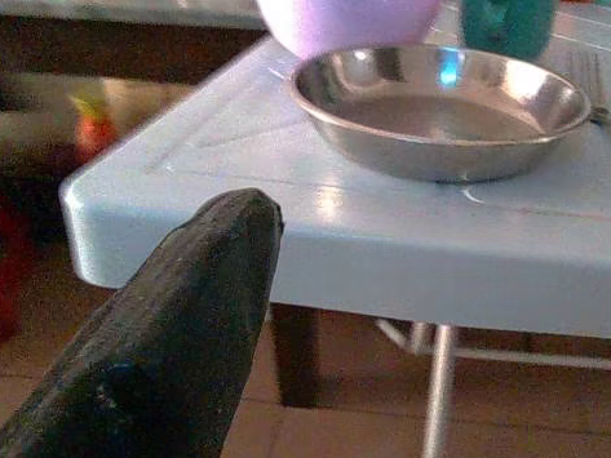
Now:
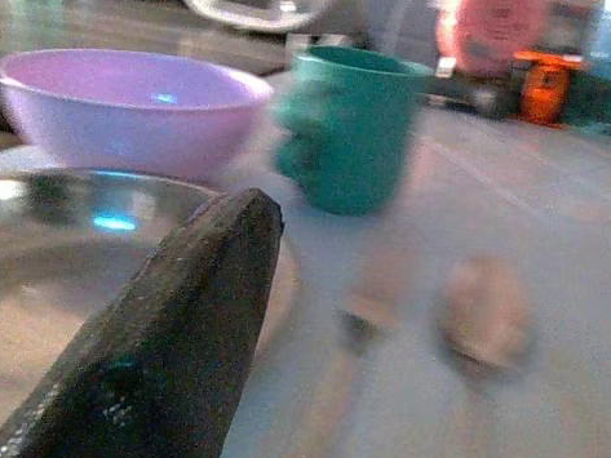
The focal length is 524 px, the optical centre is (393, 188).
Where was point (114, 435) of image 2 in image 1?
on the gripper
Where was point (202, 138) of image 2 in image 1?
[433, 11]
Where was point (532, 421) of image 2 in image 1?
out of view
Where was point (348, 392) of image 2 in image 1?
out of view
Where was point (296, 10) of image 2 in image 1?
out of view
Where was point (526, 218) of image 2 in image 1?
out of view
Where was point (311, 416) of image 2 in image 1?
out of view
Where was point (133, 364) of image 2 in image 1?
on the gripper
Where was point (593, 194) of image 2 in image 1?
out of view
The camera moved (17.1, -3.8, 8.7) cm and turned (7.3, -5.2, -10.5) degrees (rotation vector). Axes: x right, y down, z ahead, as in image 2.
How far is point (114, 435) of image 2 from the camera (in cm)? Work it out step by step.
Match in image 1: it moves with the camera, so can't triangulate
Depth by eye ≈ 5.5 cm
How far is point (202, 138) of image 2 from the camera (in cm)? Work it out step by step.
Match in image 1: (433, 11)
Lens distortion: small
With the camera's turn undone = (433, 11) rotated by (-7.3, 5.2, 10.5) degrees = (504, 95)
Parallax in x = 504 − 202 = 302 px
Pixels from centre = 504 − 393 = 111 px
Depth = (focal length × move right − pixels from centre × move ahead) / parallax = (524 × 17.1 − 111 × 8.7) / 302 = (8960.4 − 965.7) / 302 = 7994.7 / 302 = 26.5 cm
